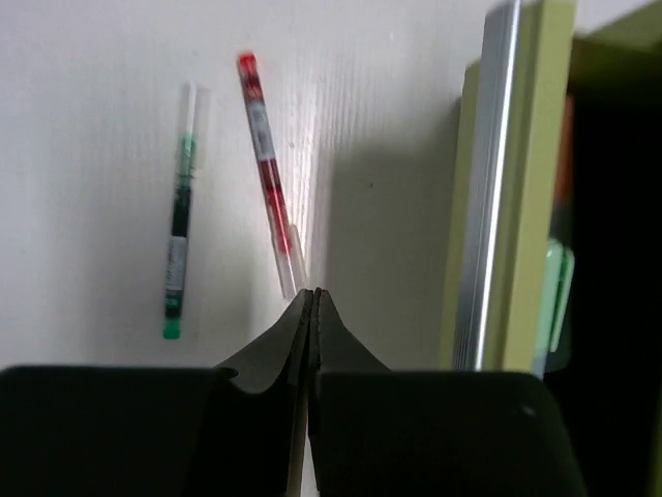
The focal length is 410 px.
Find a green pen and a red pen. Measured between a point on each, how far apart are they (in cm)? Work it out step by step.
Green pen: at (178, 251), depth: about 22.4 cm
Red pen: at (283, 232), depth: about 23.8 cm
Difference across the image: about 5.8 cm
Depth difference = 23.8 - 22.4 = 1.4 cm
Straight-line distance = sqrt(difference across the image^2 + depth difference^2) = sqrt(5.8^2 + 1.4^2) = 6.0 cm
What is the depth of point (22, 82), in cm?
20.6
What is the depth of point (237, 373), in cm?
7.5
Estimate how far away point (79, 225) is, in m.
0.218
